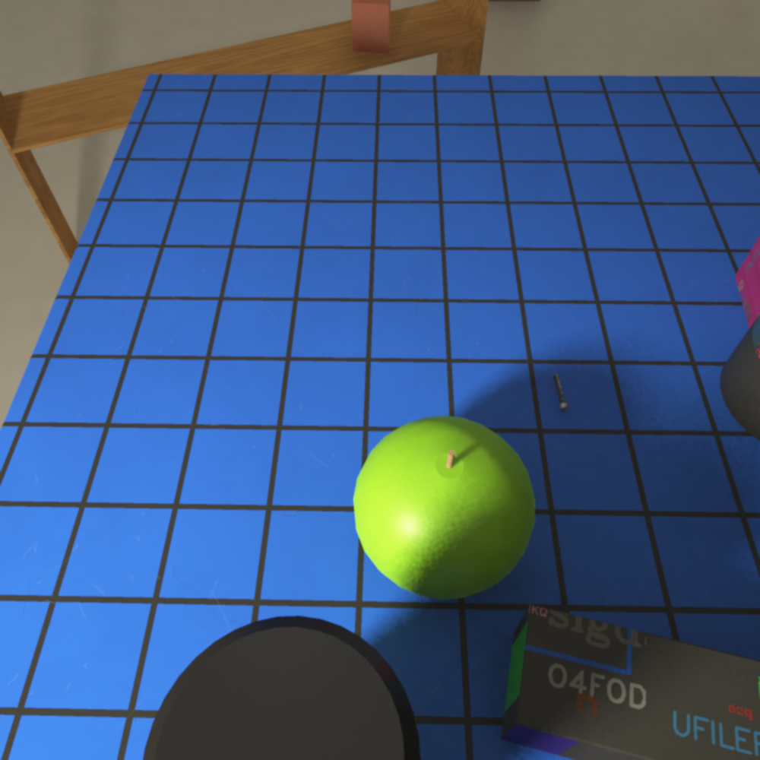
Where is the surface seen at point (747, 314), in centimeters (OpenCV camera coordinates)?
(21.7, -3.9, 38.7)

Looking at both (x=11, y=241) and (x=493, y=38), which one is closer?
(x=11, y=241)

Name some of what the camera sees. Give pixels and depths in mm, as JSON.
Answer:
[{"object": "bolt", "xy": [560, 394], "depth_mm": 354}]

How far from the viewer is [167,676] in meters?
0.276

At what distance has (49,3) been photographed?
1954mm

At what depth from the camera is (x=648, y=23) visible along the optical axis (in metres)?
1.855

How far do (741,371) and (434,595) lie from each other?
202mm

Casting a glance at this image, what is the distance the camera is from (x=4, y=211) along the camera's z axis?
55.39 inches

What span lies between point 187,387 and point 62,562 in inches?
4.22

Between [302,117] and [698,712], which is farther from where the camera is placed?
[302,117]

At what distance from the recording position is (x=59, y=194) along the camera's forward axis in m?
1.439

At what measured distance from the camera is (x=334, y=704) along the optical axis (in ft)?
0.520

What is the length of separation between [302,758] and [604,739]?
0.127 meters

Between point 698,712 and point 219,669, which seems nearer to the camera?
point 219,669

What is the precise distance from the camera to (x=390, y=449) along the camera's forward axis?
0.267 metres

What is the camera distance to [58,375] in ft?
1.209

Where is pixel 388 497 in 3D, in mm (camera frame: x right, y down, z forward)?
(3, 45, 254)

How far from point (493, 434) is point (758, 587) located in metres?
0.144
